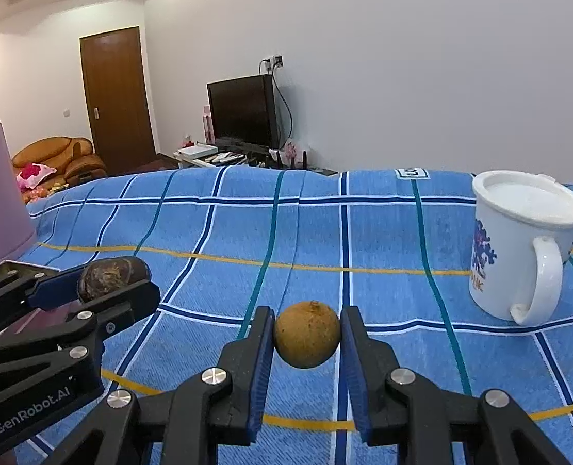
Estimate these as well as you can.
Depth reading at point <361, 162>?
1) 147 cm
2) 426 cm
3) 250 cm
1

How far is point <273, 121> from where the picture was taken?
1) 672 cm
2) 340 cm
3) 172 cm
3

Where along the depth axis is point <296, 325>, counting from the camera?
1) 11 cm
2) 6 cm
1

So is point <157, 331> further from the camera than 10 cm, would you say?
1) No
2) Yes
2

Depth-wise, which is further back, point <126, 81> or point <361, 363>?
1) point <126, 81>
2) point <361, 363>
1

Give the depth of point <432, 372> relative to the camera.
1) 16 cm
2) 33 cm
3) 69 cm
1

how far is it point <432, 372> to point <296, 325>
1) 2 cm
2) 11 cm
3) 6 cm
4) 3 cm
2

